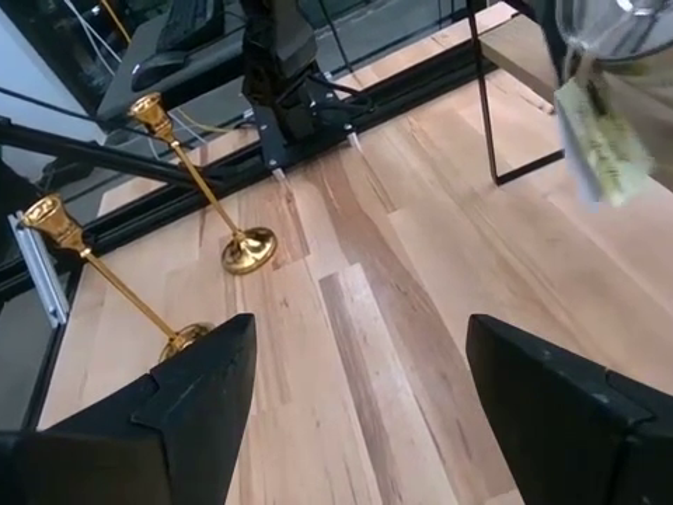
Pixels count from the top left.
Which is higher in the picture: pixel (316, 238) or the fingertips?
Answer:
pixel (316, 238)
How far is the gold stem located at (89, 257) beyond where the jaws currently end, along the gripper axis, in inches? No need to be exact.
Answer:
9 inches
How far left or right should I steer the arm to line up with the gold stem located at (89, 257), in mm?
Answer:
left 190 millimetres
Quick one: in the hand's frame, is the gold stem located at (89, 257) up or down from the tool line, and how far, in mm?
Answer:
down 67 millimetres
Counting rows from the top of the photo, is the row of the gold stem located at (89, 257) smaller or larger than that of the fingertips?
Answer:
smaller
